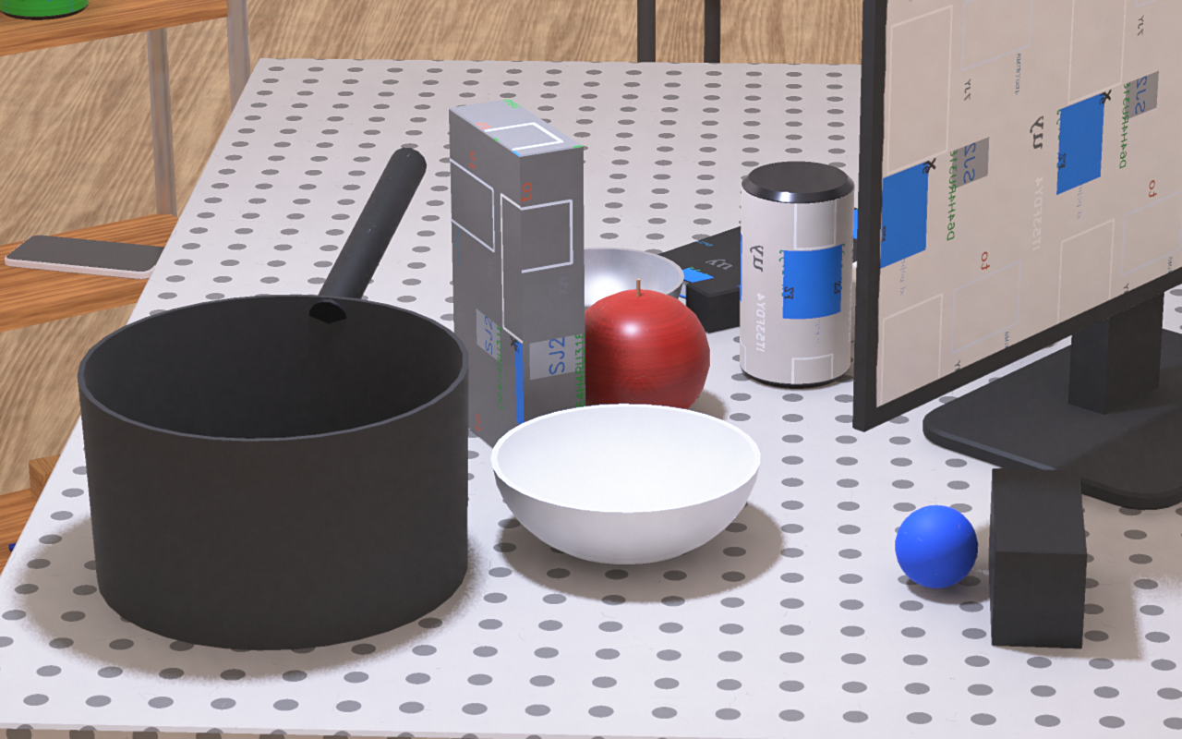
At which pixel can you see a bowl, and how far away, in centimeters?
(625,477), 185.9 centimeters

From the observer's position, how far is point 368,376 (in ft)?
6.040

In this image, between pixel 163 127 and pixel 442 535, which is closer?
pixel 442 535

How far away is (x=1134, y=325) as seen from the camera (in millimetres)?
1946

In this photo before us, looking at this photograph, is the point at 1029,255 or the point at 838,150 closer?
the point at 1029,255

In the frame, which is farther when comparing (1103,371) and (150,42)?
(150,42)

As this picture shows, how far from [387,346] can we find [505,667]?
227 millimetres

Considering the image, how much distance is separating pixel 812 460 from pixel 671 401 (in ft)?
0.284

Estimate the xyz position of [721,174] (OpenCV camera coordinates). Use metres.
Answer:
(0.091, -0.136, 2.374)

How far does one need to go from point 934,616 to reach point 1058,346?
38.4 cm

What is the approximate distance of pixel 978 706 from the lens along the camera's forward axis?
1640 millimetres

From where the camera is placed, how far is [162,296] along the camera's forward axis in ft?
7.083

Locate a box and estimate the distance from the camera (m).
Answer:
(1037, 559), 1.678 m

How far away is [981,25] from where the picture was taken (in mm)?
1741

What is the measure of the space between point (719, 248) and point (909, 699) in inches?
23.80

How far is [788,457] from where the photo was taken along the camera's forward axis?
1.917m

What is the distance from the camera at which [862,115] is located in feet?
5.568

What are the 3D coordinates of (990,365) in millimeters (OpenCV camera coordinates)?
(214, -2, 1828)

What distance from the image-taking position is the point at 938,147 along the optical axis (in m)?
1.741
